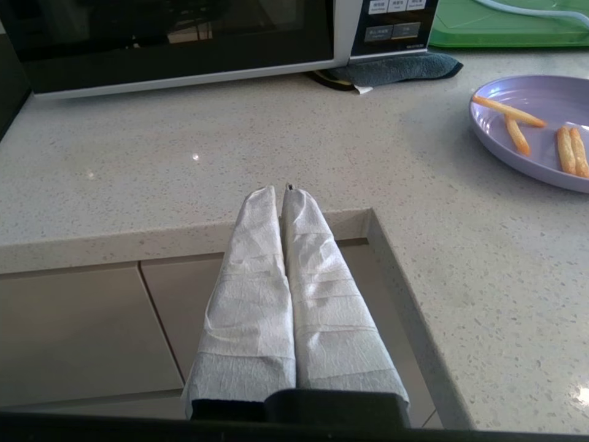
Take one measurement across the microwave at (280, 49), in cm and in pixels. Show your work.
Physical span ≈ 48.1 cm
Edges: (14, 49), (426, 49)
Apparent span = 426 − 14 = 412 px
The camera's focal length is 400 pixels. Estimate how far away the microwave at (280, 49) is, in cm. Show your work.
Distance = focal length × physical span / apparent span = 400 × 48.1 / 412 = 46.7 cm
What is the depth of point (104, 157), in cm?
42.9
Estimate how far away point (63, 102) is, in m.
0.518
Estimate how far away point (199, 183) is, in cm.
38.7
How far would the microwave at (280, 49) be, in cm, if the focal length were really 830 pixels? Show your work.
Distance = focal length × physical span / apparent span = 830 × 48.1 / 412 = 96.9 cm
